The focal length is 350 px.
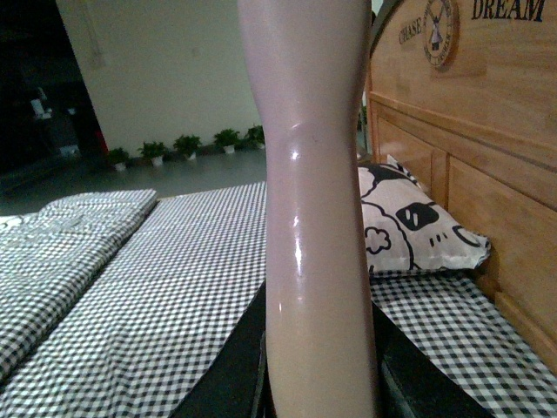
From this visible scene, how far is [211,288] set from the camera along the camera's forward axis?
899 mm

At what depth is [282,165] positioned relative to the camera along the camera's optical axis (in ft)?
0.280

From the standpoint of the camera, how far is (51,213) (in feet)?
4.902

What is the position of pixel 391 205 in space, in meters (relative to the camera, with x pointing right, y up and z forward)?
(0.264, 0.016, 0.813)

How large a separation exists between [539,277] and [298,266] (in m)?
0.635

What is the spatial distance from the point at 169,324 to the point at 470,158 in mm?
744

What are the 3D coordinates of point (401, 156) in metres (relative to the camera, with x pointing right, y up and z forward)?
(0.424, 0.195, 1.190)

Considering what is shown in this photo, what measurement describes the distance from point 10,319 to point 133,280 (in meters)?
0.288

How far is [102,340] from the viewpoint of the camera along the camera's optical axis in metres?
0.766

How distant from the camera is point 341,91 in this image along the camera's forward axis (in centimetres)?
8.8

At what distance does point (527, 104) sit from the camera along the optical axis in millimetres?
516

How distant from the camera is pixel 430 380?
0.226 ft

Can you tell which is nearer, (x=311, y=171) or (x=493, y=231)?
(x=311, y=171)

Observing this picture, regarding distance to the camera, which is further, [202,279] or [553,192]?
[202,279]

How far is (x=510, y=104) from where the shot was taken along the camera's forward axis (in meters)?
0.555

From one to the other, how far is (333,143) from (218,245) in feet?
3.509

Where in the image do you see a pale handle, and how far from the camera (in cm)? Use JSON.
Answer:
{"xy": [312, 218], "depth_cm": 7.8}
